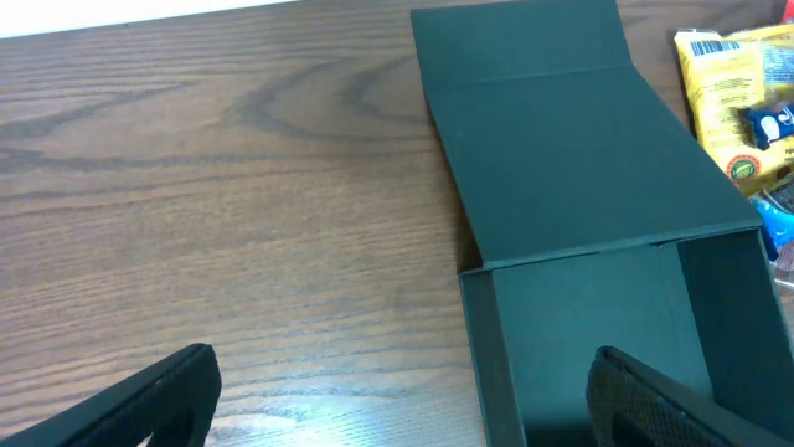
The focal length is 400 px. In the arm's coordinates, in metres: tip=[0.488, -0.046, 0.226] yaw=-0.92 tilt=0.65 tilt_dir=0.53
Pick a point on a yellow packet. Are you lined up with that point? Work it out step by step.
Yellow packet: pixel (737, 66)
Where the gripper would land, going straight down: (372, 320)
Error right in the image ≈ 0.318 m
Error up in the image ≈ 0.221 m
Image right, in the arm's axes = (cos(yaw), sin(yaw)) = (cos(-0.92), sin(-0.92)) = (0.606, -0.796)
Image up, in the arm's axes = (-sin(yaw), cos(yaw)) = (0.796, 0.606)
Move = error right · image right + error up · image up = 0.318 · (0.606, -0.796) + 0.221 · (0.796, 0.606) = (0.369, -0.119) m
Goal = tip + move = (0.488, -0.046) + (0.369, -0.119) = (0.857, -0.165) m
Distance to move = √(0.369² + (-0.119)²) = 0.388 m
Lined up (within 0.02 m)? 0.388 ≥ 0.02, so no
